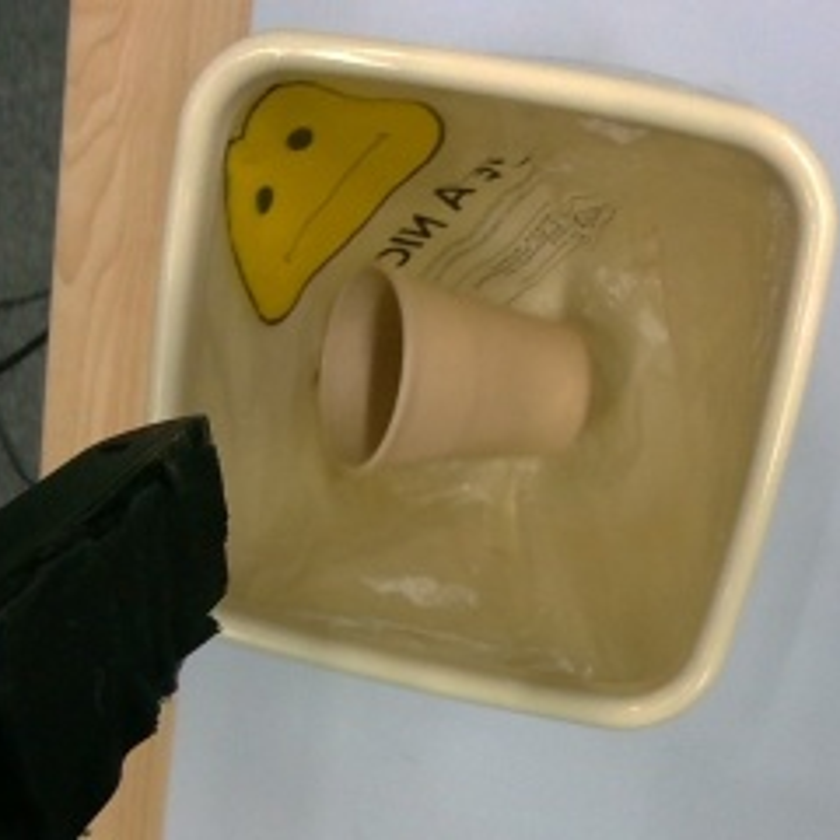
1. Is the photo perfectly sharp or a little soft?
A little soft
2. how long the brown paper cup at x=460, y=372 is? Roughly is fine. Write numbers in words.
Ten centimetres.
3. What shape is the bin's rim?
It is roughly square with rounded corners.
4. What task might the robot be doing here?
It may be picking a cup out of a bin or placing it there.
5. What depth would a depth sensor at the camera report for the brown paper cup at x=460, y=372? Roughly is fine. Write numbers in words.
Twenty-four centimetres.
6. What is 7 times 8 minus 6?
50
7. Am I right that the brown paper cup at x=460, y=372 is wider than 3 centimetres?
Yes.
